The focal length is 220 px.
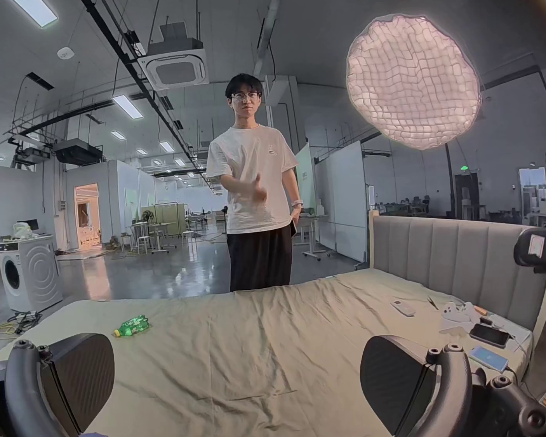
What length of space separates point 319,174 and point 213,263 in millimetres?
2808

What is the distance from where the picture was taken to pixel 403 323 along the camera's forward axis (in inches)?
27.84

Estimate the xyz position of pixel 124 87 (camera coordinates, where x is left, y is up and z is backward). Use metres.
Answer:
(3.425, 3.260, -3.904)

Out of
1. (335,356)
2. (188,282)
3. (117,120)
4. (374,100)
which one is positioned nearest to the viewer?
(335,356)

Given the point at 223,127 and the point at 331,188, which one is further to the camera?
the point at 223,127

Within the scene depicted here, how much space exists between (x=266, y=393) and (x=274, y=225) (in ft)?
2.91

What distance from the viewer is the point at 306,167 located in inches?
179.22

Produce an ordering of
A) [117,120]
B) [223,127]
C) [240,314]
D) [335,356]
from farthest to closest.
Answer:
[223,127]
[117,120]
[240,314]
[335,356]

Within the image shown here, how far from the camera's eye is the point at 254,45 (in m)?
4.63

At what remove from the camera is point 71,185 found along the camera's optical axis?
5.31 metres

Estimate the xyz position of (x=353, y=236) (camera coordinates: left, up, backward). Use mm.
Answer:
(-1282, -277, -3382)

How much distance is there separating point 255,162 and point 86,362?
1.21 metres

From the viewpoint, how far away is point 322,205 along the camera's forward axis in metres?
4.52

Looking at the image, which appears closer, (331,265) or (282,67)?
(331,265)

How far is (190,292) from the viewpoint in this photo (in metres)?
2.59

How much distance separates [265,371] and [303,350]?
0.522 ft

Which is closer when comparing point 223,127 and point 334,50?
point 334,50

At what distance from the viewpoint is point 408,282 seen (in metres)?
1.08

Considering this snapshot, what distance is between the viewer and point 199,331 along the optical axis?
30.06 inches

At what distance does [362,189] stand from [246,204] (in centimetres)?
234.0

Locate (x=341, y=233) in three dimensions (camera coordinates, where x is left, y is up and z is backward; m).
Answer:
(-1.203, -0.247, -3.756)

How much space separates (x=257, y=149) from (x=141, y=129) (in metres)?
7.49

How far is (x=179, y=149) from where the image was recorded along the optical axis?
24.498ft
